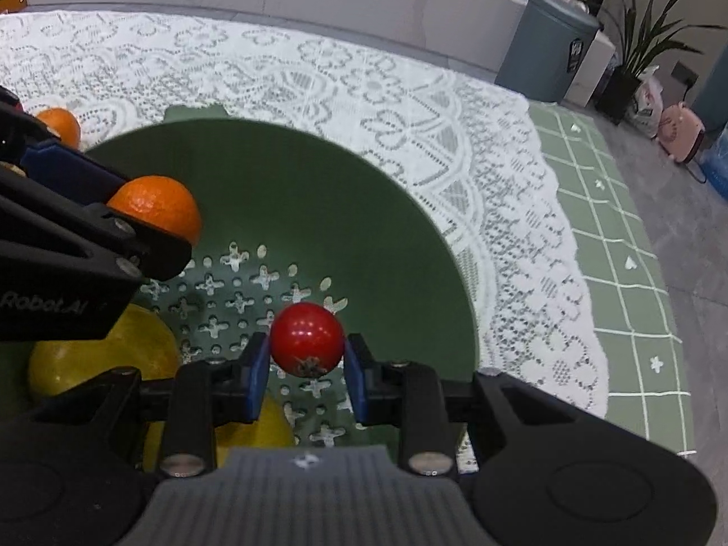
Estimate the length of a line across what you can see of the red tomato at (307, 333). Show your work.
Physical size ≈ 2.7 cm
Edges: (307, 302), (307, 377)
Size in the image = 377 - 302 = 75 px
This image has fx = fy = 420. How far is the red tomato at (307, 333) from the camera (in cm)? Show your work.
Distance from the camera = focal length × physical size / size in the image = 420 × 2.7 / 75 = 15.1 cm
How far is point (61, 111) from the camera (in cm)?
26.3
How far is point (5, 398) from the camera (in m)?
0.122
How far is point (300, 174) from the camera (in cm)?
20.6
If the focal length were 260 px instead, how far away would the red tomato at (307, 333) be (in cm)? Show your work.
Distance from the camera = focal length × physical size / size in the image = 260 × 2.7 / 75 = 9.4 cm
